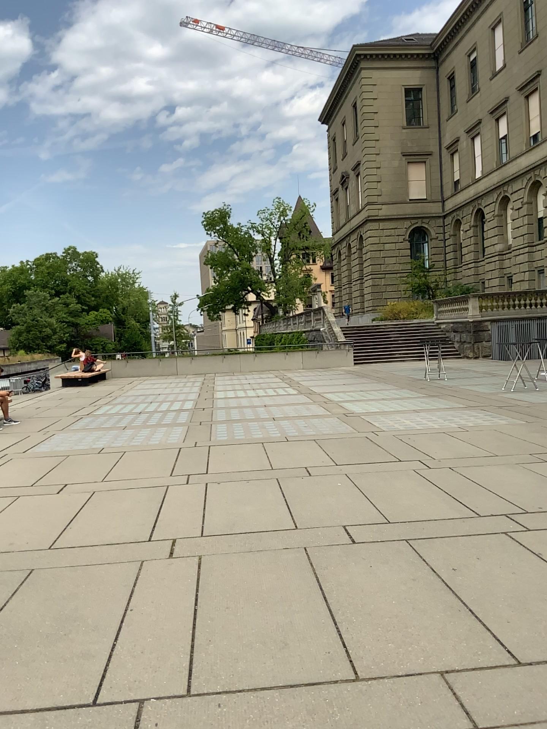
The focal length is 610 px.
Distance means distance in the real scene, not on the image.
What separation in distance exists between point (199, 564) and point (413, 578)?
138cm

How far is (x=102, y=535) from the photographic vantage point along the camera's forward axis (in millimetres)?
4656

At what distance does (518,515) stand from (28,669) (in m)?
3.63

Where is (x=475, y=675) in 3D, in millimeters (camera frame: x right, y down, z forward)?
(881, 1370, 2658)

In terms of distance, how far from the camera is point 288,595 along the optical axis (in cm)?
351

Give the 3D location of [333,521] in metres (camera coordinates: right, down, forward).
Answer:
(0.46, 1.25, 4.78)

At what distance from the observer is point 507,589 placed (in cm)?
348

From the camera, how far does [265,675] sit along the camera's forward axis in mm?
2725

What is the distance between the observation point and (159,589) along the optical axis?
3.66 m

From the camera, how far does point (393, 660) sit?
2.79 m

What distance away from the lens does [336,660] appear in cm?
281

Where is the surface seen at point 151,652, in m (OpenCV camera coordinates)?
(-0.60, 1.41, 2.95)

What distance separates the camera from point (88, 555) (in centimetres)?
427

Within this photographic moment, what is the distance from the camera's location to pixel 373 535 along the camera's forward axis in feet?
14.6
